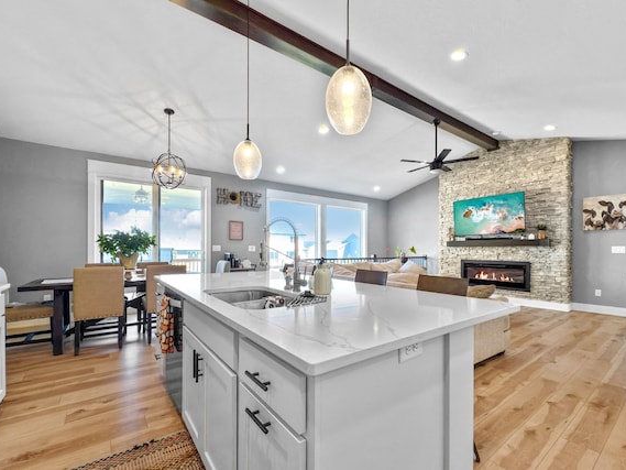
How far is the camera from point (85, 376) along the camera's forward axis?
2696 millimetres

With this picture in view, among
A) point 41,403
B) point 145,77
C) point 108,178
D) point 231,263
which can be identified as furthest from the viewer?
point 231,263

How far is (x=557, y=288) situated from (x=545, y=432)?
4543mm

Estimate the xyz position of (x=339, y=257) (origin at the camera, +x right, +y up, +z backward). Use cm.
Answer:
(74, -61, -842)

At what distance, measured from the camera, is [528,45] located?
2763mm

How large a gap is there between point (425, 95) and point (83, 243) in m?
5.62

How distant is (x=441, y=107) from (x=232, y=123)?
126 inches

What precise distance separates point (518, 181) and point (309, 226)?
4.66 m

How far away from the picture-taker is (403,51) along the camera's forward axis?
3.11m

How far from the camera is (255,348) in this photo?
1.03 meters

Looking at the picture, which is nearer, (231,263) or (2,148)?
(2,148)

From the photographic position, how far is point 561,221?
532cm

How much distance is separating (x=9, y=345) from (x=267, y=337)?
3.74m

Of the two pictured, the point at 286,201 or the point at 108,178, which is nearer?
the point at 108,178

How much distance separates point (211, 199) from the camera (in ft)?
20.2

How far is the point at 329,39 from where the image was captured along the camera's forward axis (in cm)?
312

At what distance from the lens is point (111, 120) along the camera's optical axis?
4240 millimetres

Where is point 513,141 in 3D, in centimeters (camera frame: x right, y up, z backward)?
(398, 186, -597)

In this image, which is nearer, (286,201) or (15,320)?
(15,320)

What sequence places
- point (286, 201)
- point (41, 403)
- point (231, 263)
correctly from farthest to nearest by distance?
point (286, 201) > point (231, 263) > point (41, 403)

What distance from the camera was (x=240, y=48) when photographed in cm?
315

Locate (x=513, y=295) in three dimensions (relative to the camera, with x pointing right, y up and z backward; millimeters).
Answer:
(3973, -1199, -5955)

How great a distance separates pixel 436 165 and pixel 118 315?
15.5 feet
